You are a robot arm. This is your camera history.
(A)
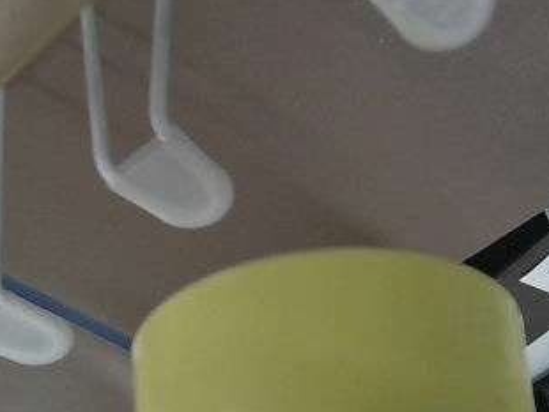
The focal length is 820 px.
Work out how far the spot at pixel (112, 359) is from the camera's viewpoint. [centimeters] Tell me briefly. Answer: Estimated at 48 cm.
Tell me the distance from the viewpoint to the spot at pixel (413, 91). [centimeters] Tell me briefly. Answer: Roughly 36 cm.
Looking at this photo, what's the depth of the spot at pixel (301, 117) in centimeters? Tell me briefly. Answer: Somewhere near 37 cm.
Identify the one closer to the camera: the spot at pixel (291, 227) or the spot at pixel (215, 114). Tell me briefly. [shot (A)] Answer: the spot at pixel (215, 114)
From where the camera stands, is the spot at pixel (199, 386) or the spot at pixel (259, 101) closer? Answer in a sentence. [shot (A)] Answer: The spot at pixel (199, 386) is nearer.
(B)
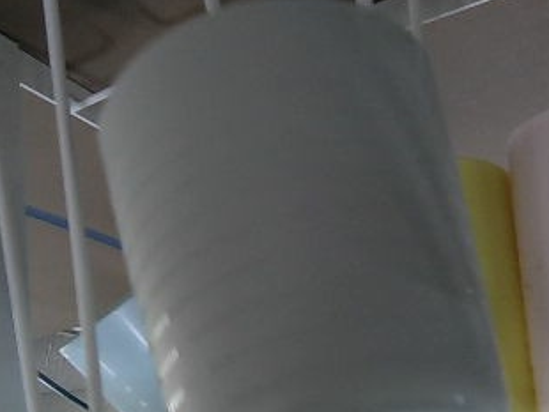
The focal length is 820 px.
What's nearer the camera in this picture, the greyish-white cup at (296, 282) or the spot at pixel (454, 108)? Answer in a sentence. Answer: The greyish-white cup at (296, 282) is nearer.
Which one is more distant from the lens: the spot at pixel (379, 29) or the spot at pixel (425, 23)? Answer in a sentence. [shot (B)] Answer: The spot at pixel (425, 23) lies farther out.
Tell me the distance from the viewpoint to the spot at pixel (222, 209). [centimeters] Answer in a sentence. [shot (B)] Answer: It's about 12 cm away.
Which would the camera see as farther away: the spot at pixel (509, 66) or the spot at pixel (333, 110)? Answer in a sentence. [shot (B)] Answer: The spot at pixel (509, 66) is farther.
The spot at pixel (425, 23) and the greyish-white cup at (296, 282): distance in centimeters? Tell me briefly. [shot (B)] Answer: Just about 22 cm.
